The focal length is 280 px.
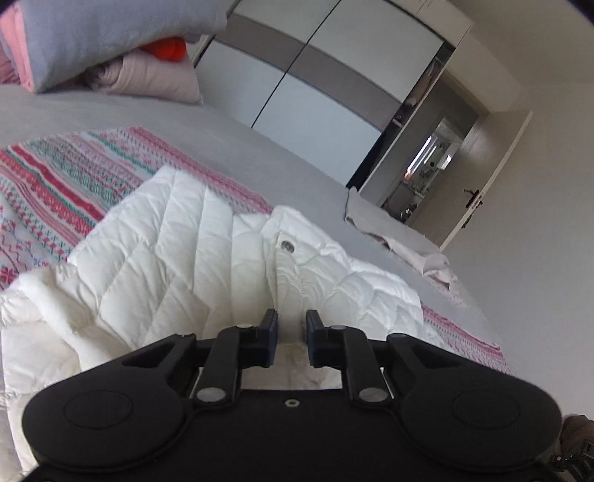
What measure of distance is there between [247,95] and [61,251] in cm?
205.2

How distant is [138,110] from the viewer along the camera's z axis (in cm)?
57.2

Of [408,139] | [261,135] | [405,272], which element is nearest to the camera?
[405,272]

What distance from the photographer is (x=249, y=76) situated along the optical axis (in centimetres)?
176.9

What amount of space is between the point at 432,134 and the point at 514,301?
3.06 m

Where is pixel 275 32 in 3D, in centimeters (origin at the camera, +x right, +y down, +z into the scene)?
(-12.0, -166.6, 160.5)

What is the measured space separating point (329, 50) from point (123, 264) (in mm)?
2136

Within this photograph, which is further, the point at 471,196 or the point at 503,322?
the point at 471,196

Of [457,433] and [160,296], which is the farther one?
[160,296]

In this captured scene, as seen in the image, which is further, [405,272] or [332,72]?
[332,72]

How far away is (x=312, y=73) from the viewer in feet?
5.63

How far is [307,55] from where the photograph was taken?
5.443ft

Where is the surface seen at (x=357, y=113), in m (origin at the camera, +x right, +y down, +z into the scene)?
(0.488, -1.015, 1.802)

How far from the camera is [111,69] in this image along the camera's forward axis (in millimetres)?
514

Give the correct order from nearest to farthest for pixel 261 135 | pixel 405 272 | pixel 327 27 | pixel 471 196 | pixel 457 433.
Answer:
pixel 457 433 → pixel 405 272 → pixel 261 135 → pixel 327 27 → pixel 471 196

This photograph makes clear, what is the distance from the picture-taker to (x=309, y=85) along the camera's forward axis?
5.761 feet

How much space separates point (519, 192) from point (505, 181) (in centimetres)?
20.4

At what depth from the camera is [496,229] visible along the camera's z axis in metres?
1.54

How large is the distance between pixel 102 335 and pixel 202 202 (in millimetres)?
150

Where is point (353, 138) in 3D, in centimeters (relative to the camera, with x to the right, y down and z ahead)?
(46.5, -83.6, 188.3)

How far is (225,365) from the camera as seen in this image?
0.08 m

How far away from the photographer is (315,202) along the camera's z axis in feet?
2.35

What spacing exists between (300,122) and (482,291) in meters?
1.74
